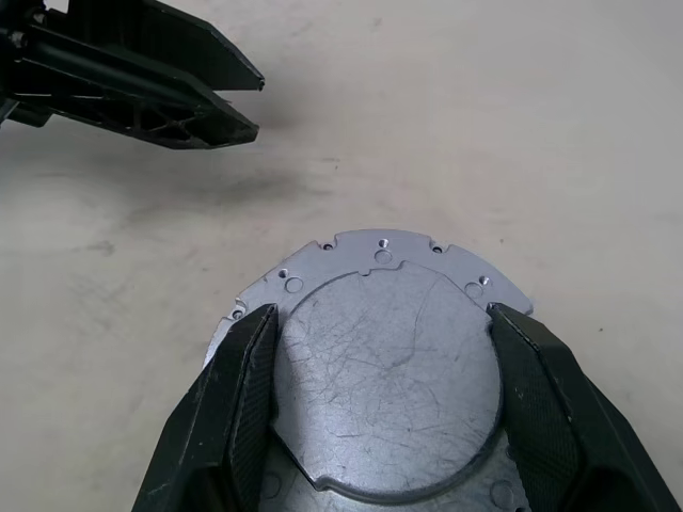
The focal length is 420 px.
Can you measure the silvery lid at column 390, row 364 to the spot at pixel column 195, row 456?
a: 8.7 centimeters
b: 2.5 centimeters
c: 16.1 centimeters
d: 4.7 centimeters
d
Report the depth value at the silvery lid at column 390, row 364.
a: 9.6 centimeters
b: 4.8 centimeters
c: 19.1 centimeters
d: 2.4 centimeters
a
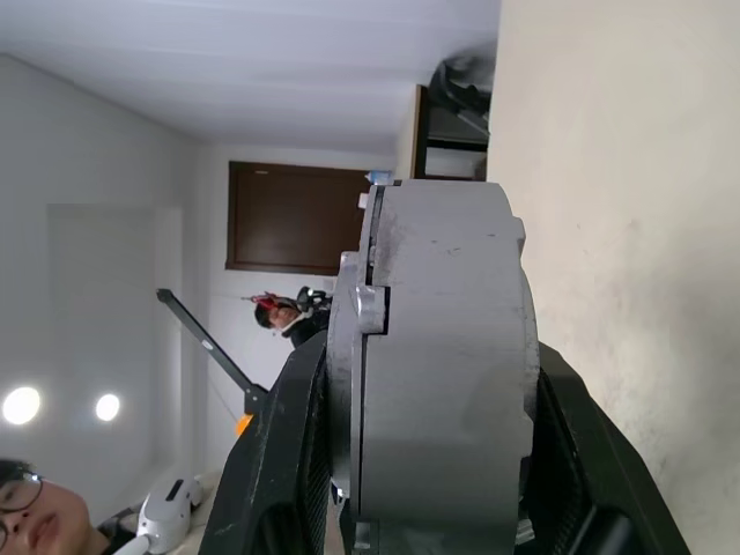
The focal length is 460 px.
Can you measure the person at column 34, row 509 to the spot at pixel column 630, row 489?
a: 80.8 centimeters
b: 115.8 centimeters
a
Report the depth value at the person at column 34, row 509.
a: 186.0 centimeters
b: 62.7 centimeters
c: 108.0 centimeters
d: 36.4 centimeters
b
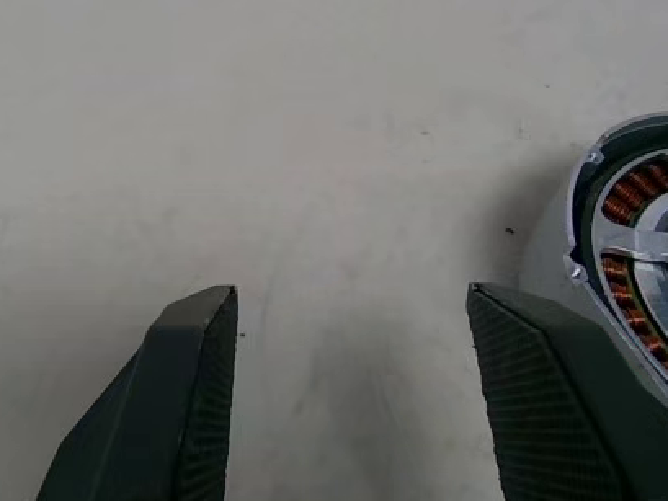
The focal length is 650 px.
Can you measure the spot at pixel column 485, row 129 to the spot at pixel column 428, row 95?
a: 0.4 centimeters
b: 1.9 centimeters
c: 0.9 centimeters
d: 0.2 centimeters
b
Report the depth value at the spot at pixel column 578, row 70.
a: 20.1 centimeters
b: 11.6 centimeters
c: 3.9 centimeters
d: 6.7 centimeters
a
